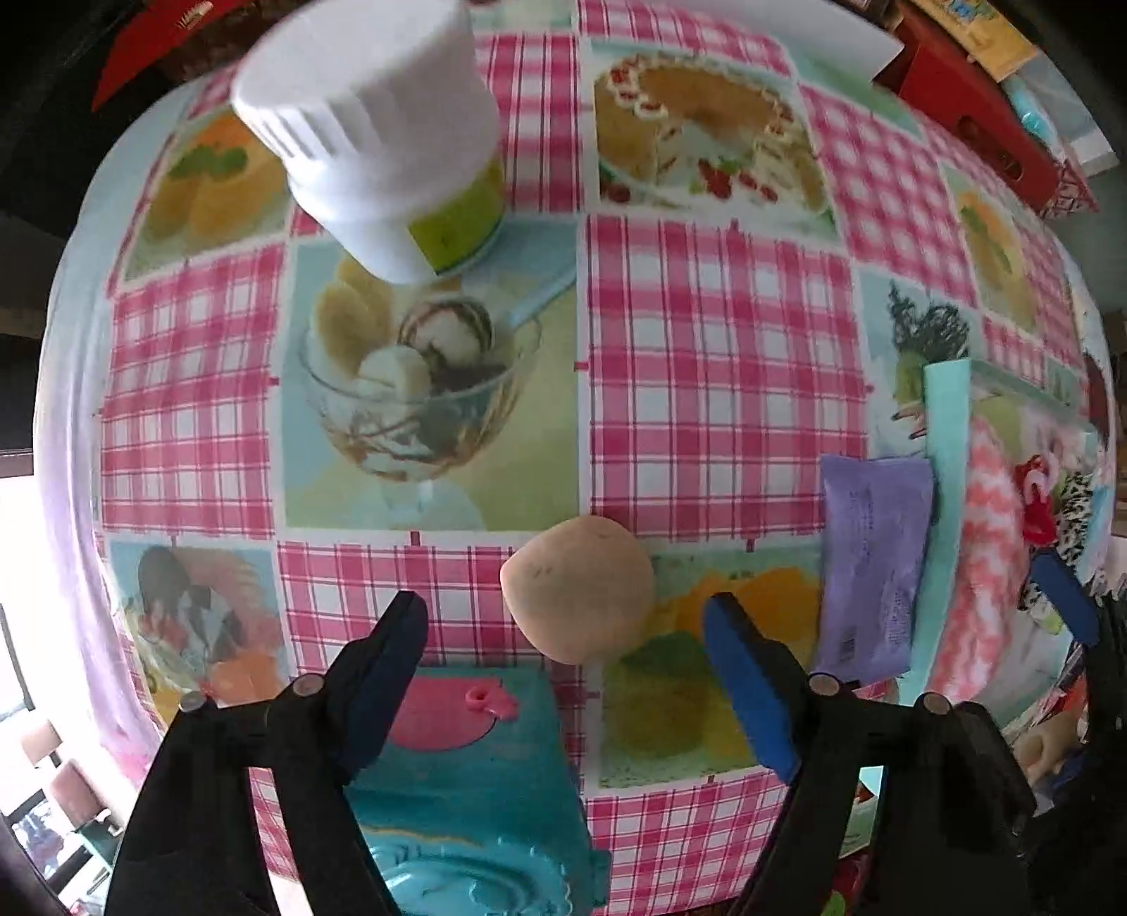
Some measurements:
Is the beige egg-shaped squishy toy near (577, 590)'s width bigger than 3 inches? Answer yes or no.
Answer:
no
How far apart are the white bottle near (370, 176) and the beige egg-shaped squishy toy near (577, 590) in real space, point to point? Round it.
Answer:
approx. 5 inches
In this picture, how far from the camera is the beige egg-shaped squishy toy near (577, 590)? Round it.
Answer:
approx. 5 inches
